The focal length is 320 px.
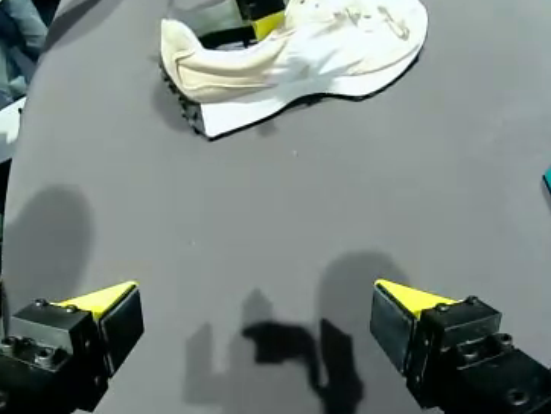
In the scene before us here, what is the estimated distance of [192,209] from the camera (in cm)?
28.3

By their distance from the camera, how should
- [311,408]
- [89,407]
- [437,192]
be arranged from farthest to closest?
1. [437,192]
2. [311,408]
3. [89,407]

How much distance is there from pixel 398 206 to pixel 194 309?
19.2 cm

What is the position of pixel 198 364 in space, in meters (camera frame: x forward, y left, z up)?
(0.235, 0.060, -0.129)

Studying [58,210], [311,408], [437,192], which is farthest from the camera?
[58,210]

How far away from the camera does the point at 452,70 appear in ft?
1.01

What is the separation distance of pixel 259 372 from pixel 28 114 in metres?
0.45

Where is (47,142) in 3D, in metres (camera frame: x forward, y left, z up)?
(0.333, 0.291, 0.076)

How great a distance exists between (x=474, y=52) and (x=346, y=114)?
210 mm

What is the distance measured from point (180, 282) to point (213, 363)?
2.92 inches

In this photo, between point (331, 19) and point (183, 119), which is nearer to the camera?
point (331, 19)

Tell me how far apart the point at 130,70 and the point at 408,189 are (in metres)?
0.35

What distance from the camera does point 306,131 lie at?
0.982ft

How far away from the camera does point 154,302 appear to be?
256 millimetres

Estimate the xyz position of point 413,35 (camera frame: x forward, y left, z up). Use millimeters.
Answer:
(273, -144, 169)

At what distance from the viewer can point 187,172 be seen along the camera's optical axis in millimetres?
296

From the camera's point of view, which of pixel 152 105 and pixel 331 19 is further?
pixel 152 105

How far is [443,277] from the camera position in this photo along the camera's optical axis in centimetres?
24.0

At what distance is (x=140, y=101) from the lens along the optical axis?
13.20 inches

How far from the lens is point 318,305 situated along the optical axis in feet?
0.80

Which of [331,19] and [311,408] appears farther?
[331,19]

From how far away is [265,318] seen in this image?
0.24 meters

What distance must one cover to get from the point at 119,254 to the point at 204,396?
0.15 m
